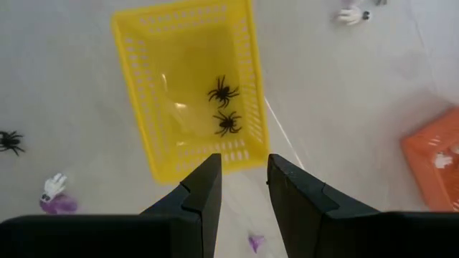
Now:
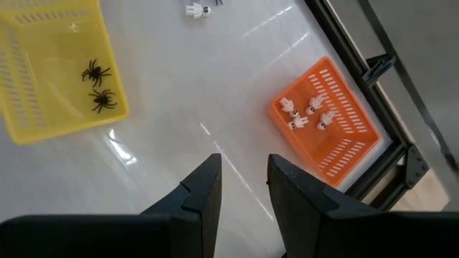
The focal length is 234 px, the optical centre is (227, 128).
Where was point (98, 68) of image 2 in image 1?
[227, 88]
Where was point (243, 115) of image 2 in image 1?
[374, 147]
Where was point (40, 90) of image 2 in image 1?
[166, 109]
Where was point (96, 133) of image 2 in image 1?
hidden
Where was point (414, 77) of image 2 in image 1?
out of view
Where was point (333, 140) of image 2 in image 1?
out of view
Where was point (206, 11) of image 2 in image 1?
[366, 18]
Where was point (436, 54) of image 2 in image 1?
out of view
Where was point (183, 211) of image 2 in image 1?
on the gripper
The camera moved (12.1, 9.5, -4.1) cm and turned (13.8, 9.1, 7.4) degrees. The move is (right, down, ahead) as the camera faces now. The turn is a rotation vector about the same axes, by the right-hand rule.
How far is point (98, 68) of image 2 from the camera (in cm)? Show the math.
Match in image 1: (227, 88)
Lens distortion: small
With the camera's turn undone = (227, 88) rotated by (-13.8, -9.1, -7.4) degrees = (188, 147)
Disparity in x = 188 - 98 = 90 px
Pixels from centre = 188 - 227 = -39 px
Depth = (focal length * move right - pixels from centre * move ahead) / disparity = (234 * 12.1 - (-39) * (-4.1)) / 90 = (2831.4 - 159.9) / 90 = 2671.5 / 90 = 29.7 cm
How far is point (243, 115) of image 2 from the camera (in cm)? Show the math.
Match in image 1: (374, 147)
Lens distortion: small
With the camera's turn undone = (374, 147) rotated by (-13.8, -9.1, -7.4) degrees = (336, 185)
Disparity in x = 336 - 243 = 93 px
Pixels from centre = 336 - 227 = 109 px
Depth = (focal length * move right - pixels from centre * move ahead) / disparity = (234 * 12.1 - 109 * (-4.1)) / 93 = (2831.4 - (-446.9)) / 93 = 3278.3 / 93 = 35.3 cm
